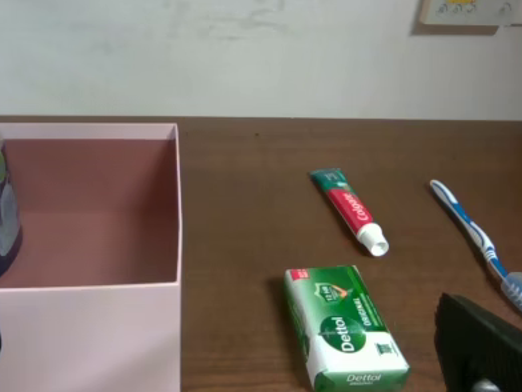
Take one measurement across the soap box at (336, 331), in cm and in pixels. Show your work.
Physical span ~ 5.4 cm
Opposite edges: (300, 342), (381, 319)
Span in pixels = sqrt((381 - 300)**2 + (342 - 319)**2) = 84 px
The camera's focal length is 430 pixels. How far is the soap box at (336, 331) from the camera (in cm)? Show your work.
Depth = focal length * physical span / span in pixels = 430 * 5.4 / 84 = 27.6 cm
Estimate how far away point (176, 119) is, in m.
0.623
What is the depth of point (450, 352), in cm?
8.8
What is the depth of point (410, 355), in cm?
28.8
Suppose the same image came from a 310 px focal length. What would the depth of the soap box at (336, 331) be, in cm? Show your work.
Depth = focal length * physical span / span in pixels = 310 * 5.4 / 84 = 19.9 cm
